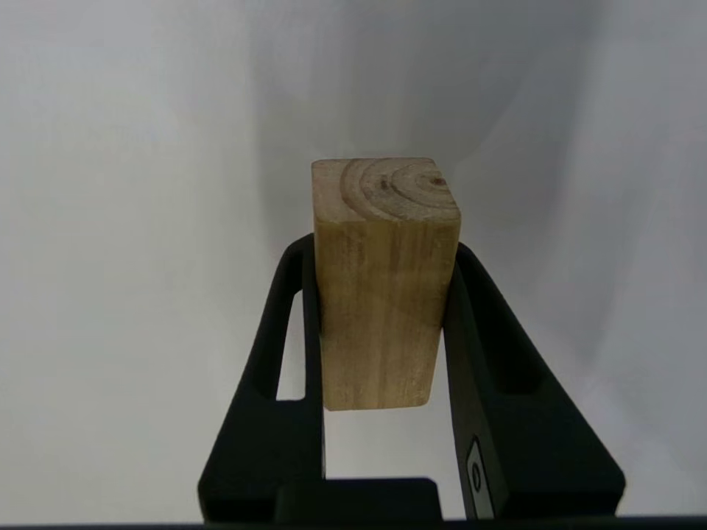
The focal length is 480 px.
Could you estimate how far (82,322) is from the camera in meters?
0.172

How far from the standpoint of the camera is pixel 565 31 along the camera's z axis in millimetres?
117

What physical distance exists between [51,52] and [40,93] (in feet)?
0.040

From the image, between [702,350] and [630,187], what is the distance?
7.7cm

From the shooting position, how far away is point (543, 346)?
0.171m

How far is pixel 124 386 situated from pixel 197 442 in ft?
0.136

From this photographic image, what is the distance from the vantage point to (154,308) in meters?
0.167

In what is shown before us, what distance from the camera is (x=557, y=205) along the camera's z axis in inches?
5.60

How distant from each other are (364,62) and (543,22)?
4.4cm

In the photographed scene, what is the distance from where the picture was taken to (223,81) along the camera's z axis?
0.126 meters

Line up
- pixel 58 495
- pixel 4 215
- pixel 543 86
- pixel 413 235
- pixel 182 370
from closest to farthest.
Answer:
pixel 413 235 → pixel 543 86 → pixel 4 215 → pixel 182 370 → pixel 58 495

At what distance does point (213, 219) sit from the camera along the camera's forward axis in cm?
14.8

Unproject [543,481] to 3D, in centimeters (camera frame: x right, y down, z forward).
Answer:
(2.5, 2.9, 6.3)

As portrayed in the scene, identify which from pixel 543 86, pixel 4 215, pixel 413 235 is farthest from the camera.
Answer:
pixel 4 215

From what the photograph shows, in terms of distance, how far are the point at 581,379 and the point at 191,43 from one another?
17.3 cm

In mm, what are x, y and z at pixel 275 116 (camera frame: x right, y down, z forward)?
(-21, -41, 130)

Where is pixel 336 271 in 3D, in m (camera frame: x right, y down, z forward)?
(-0.004, 0.001, 0.100)

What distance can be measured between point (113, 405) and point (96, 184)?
0.332ft

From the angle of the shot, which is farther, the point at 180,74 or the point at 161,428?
the point at 161,428

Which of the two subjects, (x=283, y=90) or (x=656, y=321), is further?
(x=656, y=321)

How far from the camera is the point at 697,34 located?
0.117 m

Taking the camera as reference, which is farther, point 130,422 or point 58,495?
point 58,495

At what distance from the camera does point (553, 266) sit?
15.4cm
